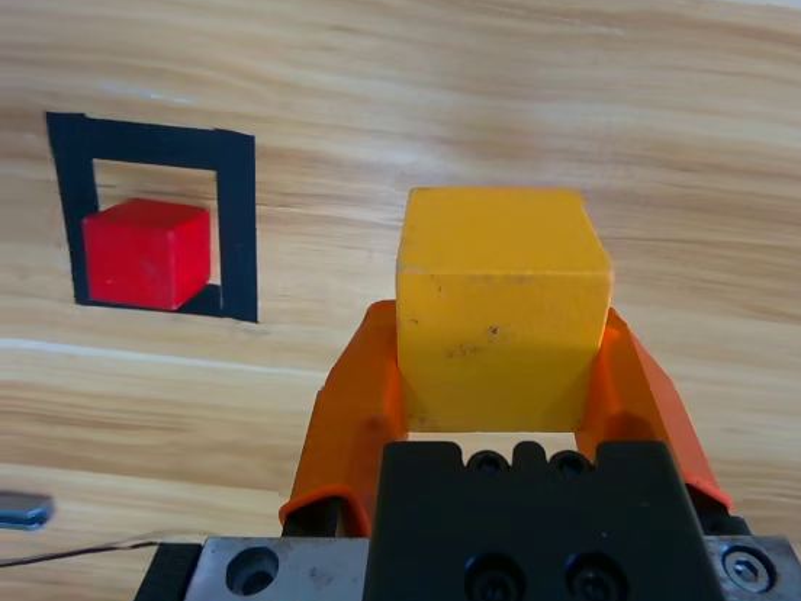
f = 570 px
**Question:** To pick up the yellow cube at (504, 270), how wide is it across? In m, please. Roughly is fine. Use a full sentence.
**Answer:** The breadth of the yellow cube at (504, 270) is about 0.04 metres.

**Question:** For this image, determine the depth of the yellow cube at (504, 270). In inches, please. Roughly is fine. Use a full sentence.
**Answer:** The yellow cube at (504, 270) is at a depth of 4 inches.

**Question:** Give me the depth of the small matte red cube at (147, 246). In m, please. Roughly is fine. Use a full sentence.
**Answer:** Seen from the camera, the small matte red cube at (147, 246) lies at a depth of 0.25 metres.

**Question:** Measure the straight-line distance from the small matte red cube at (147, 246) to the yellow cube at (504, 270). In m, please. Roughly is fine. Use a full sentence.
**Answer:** Between the small matte red cube at (147, 246) and the yellow cube at (504, 270), the distance is 0.21 metres.

